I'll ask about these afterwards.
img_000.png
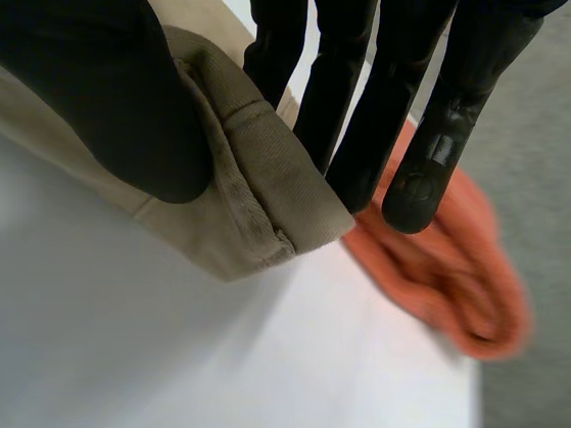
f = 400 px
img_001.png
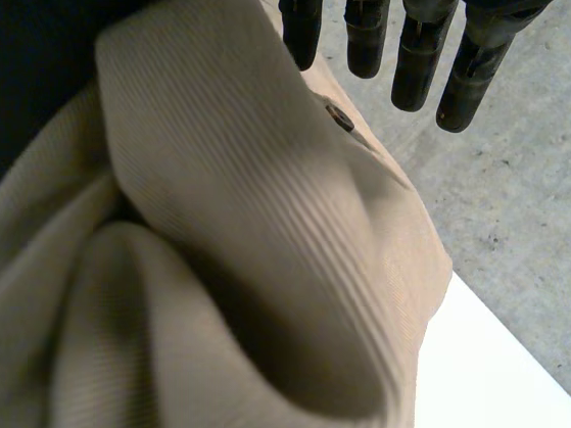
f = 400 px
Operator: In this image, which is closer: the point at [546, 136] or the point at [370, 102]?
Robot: The point at [546, 136].
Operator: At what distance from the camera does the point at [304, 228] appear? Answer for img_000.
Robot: 11.0 cm.
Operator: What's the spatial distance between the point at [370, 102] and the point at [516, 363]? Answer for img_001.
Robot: 45.7 cm.
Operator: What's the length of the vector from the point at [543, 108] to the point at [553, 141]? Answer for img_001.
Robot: 5.0 cm.
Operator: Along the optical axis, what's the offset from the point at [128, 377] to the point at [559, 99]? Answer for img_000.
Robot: 42.3 cm.
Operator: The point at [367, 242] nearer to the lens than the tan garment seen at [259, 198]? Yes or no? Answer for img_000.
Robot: No.
